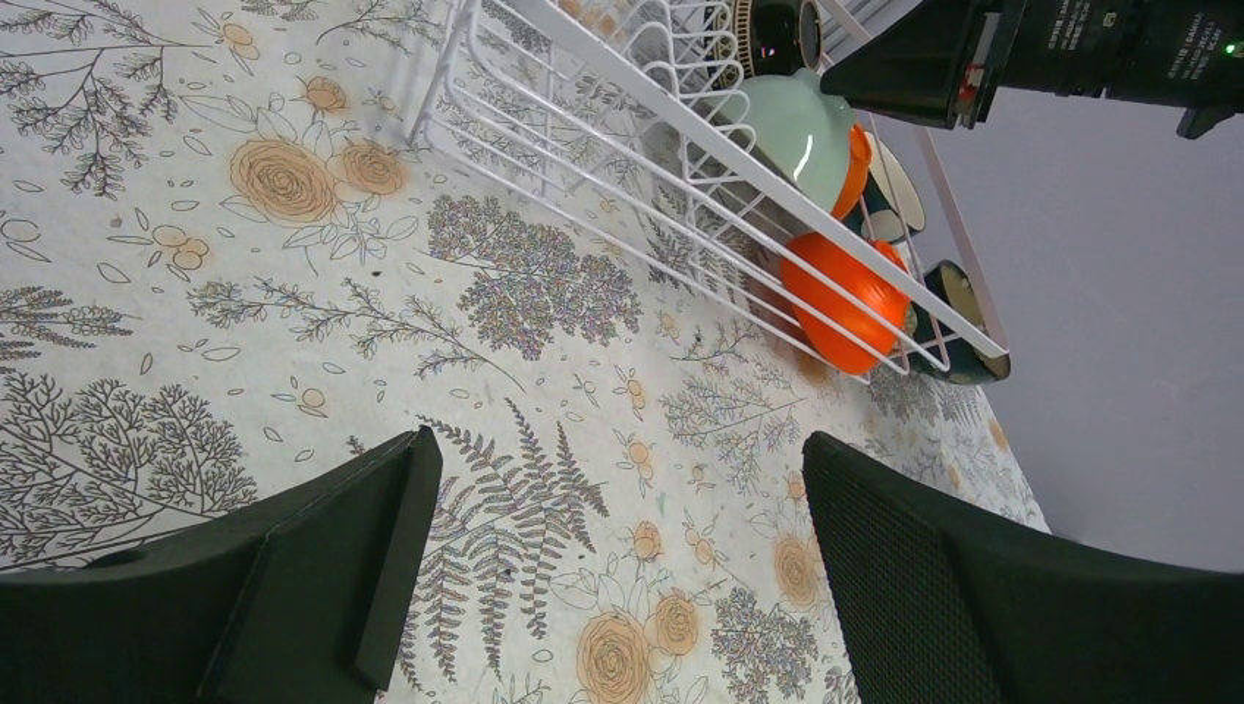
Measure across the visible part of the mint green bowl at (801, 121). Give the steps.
True size ≈ 9.3 cm
Edge pixels: (747, 79), (847, 171)
Size in the image = sqrt((847 - 747)^2 + (171 - 79)^2) = 136 px
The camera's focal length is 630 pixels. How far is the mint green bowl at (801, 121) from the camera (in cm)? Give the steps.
Distance = focal length * true size / size in the image = 630 * 9.3 / 136 = 43.1 cm
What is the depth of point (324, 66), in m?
0.29
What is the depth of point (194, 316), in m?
0.21
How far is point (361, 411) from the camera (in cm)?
23.4
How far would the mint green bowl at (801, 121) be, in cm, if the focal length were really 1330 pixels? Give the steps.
Distance = focal length * true size / size in the image = 1330 * 9.3 / 136 = 90.9 cm
